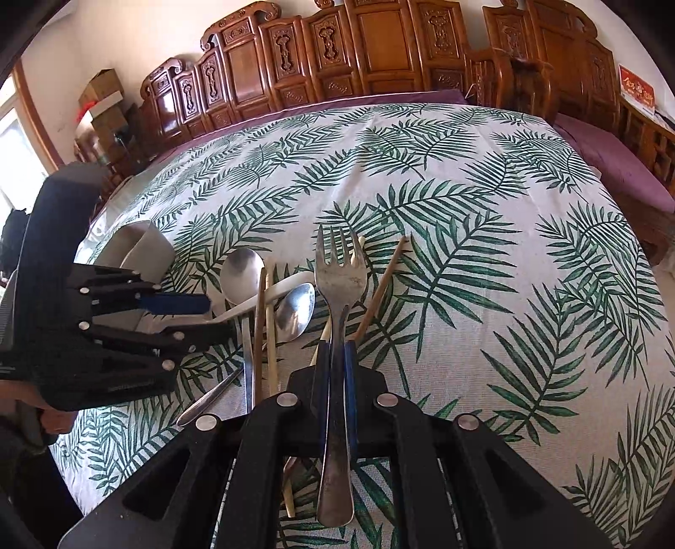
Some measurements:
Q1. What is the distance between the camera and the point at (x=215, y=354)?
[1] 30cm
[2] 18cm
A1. [2]

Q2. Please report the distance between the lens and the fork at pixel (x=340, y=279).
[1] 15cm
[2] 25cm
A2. [1]

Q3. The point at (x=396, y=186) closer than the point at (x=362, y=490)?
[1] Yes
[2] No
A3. [2]

